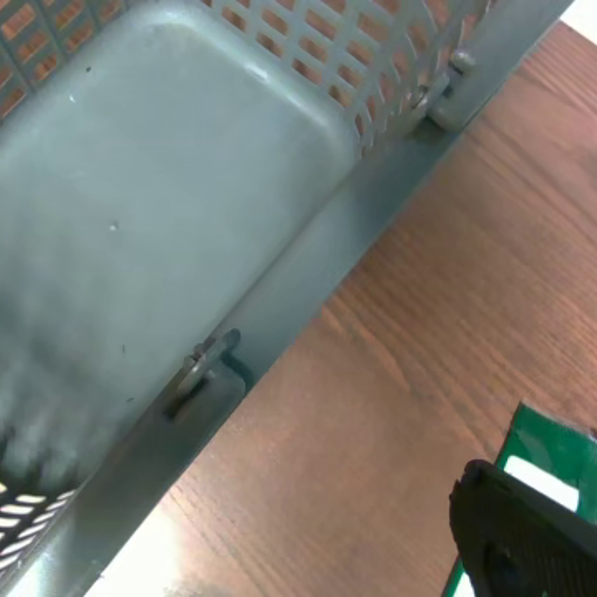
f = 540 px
What's the distance to the grey basket located at (25, 305) from the camera position? [cm]
Answer: 40.1 centimeters.
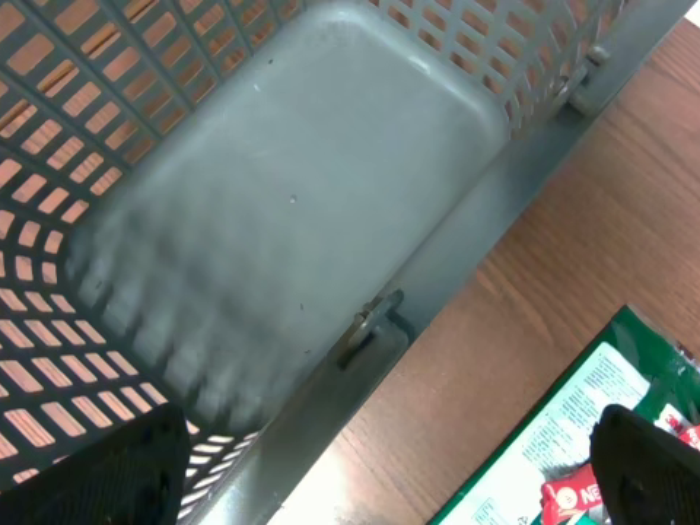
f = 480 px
What's the distance to the basket located at (213, 270) from the camera position? [cm]
Answer: 40.0 centimeters.
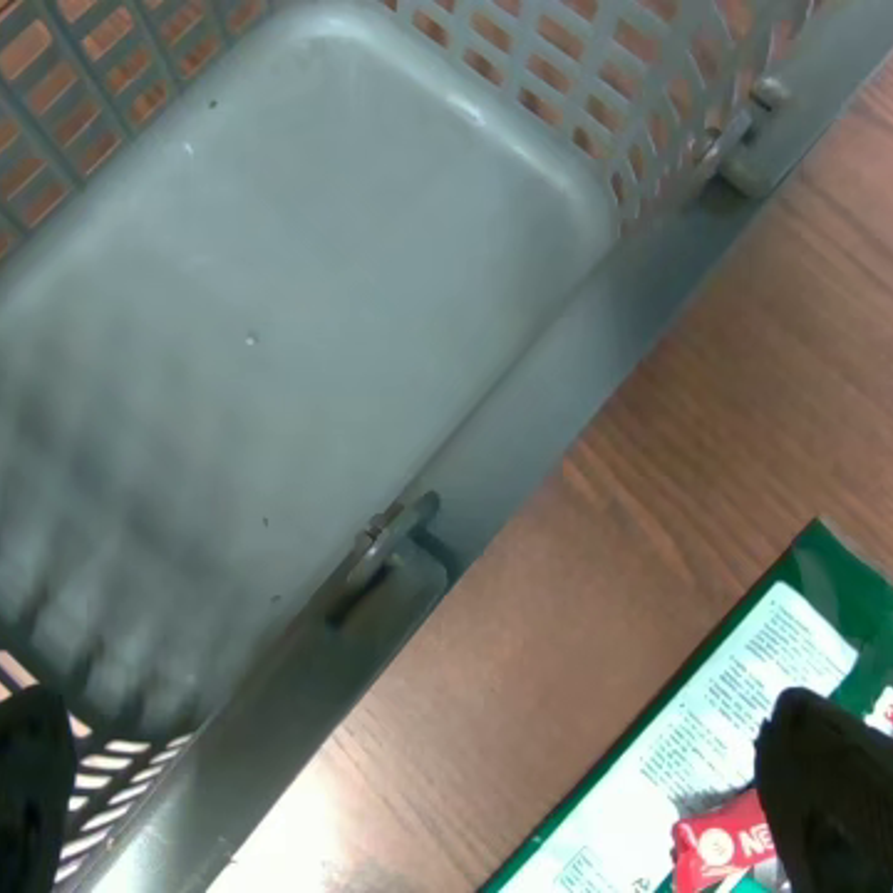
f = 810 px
What's the distance to the basket located at (142, 301) from the camera position? [cm]
Answer: 42.5 centimeters.
